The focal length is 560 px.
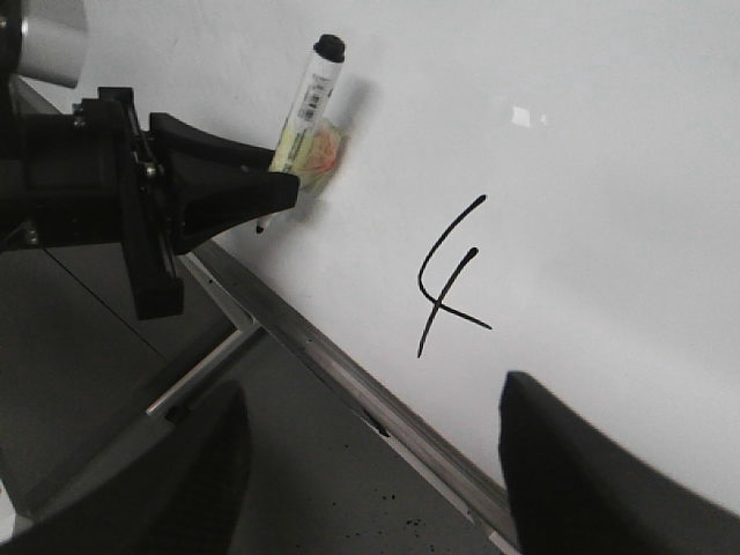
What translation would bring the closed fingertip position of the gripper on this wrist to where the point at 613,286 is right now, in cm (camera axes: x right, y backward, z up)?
(9.5, -11.1, 2.4)

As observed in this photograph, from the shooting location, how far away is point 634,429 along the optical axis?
227mm

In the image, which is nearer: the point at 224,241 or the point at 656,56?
the point at 656,56

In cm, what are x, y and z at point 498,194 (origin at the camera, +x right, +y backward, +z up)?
(5.8, -26.3, 3.3)

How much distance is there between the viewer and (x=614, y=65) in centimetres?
22.2

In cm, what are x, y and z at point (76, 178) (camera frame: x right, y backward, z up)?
(-12.6, -24.2, 3.7)

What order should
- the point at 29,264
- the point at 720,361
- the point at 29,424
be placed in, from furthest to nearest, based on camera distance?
the point at 29,424
the point at 29,264
the point at 720,361

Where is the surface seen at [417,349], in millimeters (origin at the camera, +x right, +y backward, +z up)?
(23, -304, -45)

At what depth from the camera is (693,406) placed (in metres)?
0.211

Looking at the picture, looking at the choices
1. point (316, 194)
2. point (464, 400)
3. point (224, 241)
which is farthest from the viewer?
point (224, 241)

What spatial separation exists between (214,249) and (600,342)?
29.7 centimetres

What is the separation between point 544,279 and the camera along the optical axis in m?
0.250

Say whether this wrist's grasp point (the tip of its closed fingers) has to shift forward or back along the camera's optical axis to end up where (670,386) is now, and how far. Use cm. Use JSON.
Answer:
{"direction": "forward", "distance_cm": 9.9}

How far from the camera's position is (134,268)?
0.222 meters

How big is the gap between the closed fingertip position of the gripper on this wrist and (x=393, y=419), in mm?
206

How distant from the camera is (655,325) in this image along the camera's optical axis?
0.714ft

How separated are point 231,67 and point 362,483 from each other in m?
0.960

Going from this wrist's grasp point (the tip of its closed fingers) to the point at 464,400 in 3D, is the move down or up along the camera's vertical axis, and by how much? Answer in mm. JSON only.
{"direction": "down", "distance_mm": 36}

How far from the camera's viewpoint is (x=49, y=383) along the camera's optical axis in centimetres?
118.6

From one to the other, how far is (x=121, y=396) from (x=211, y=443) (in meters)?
1.372

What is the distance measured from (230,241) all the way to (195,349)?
104.2 cm

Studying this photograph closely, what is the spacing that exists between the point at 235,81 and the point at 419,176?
7.05 inches

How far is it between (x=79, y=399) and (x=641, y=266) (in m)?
1.305

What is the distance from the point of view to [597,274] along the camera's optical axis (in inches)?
9.15

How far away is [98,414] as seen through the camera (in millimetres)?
1300

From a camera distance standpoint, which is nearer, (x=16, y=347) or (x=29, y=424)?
(x=16, y=347)

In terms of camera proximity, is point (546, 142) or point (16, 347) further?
point (16, 347)
